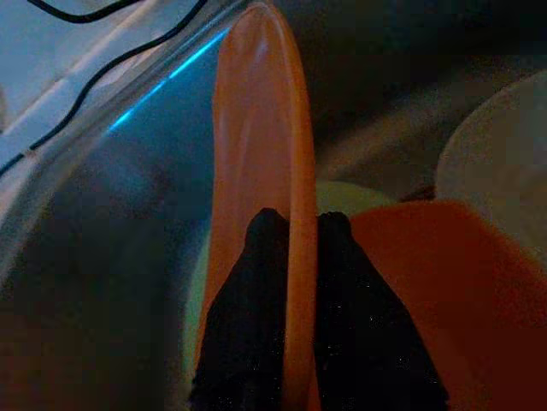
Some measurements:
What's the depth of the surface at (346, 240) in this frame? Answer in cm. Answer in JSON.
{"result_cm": 7.6}
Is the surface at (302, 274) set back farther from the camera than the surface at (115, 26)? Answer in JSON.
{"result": false}
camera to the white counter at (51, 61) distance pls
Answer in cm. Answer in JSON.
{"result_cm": 36.2}
